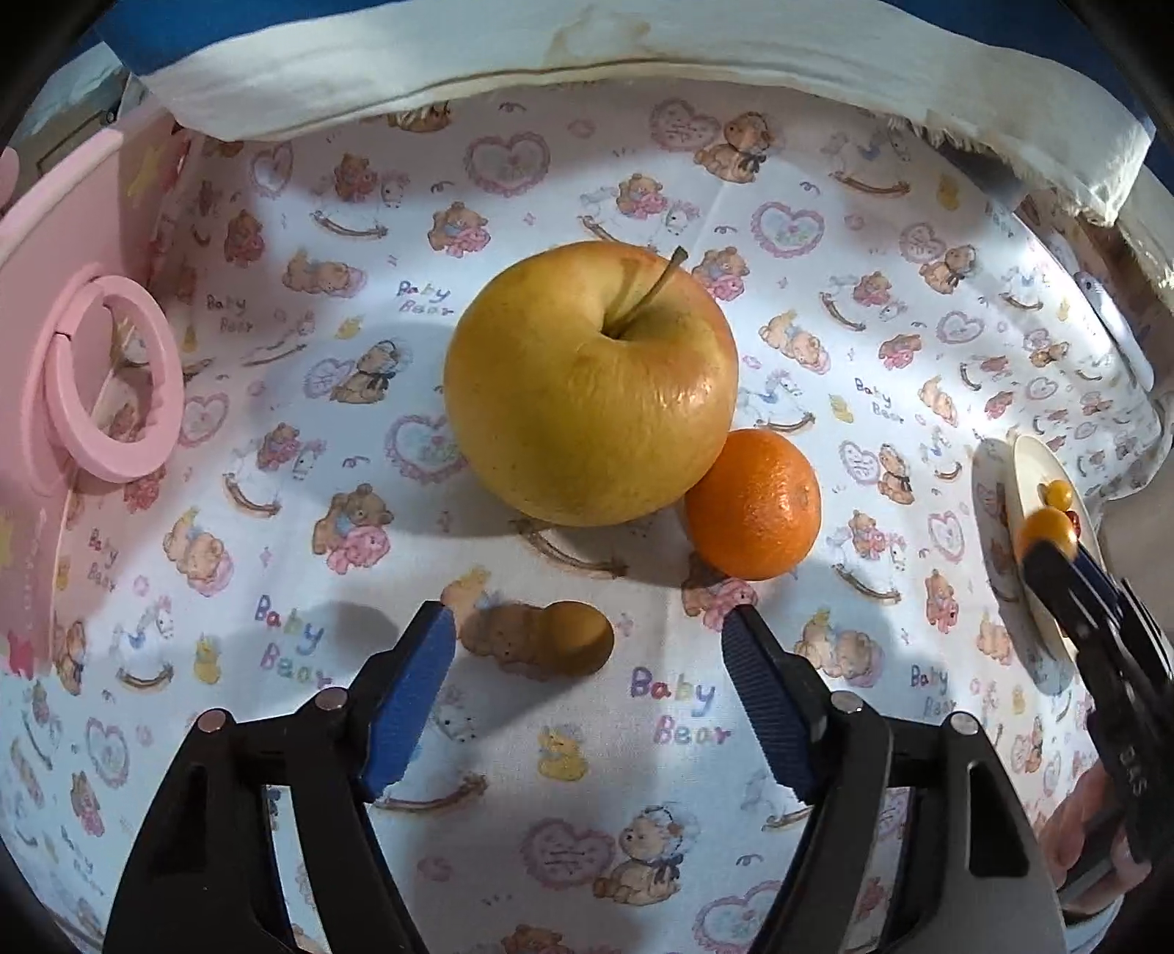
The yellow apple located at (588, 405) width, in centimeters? About 8.1 centimeters.
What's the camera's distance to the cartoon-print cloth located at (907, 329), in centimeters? About 20.6 centimeters.
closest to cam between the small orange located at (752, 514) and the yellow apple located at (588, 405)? The yellow apple.
